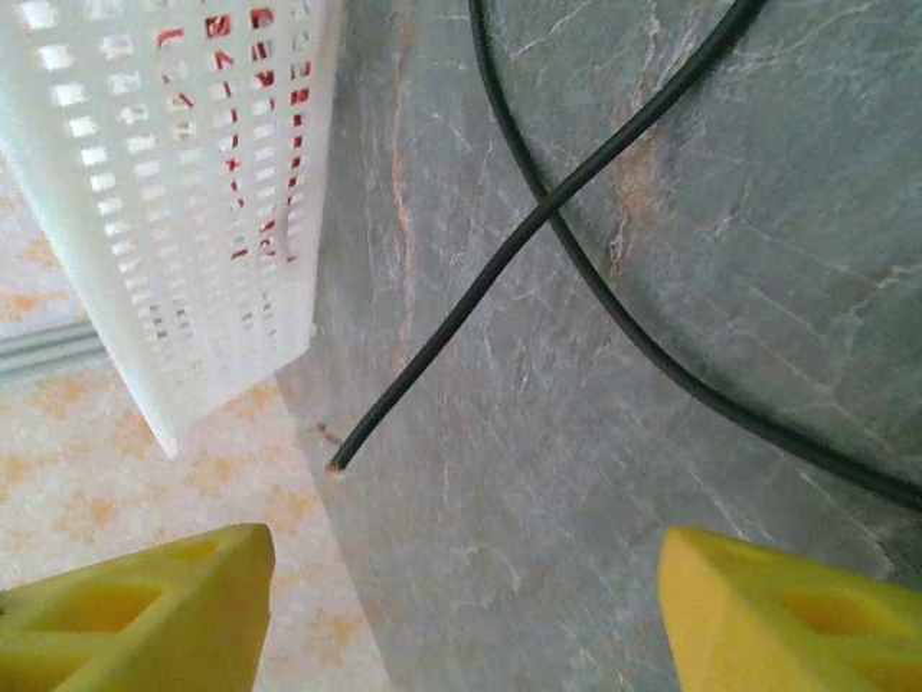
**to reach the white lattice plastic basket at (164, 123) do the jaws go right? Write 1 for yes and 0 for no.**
0

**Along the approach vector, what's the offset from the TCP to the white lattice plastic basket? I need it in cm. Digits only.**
11.1

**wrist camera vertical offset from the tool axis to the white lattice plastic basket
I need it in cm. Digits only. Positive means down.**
-5.8

